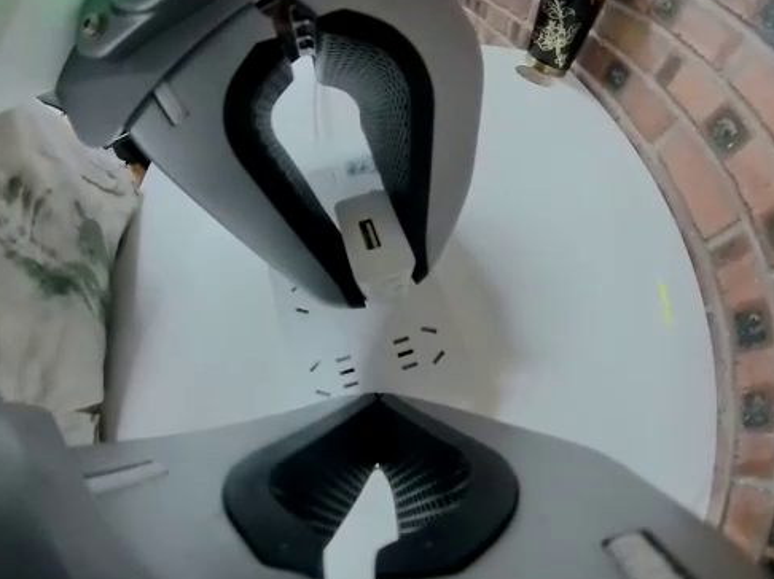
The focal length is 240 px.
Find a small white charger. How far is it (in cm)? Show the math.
Pixel: (378, 248)
Opposite edges: (347, 257), (404, 237)
Span in pixels = √((404 − 347)² + (257 − 237)²) = 60 px
Real span ≈ 2.7 cm
Distance = focal length × real span ÷ span in pixels = 240 × 2.7 ÷ 60 = 10.8 cm
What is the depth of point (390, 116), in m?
0.096
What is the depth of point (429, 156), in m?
0.094
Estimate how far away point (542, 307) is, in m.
0.137
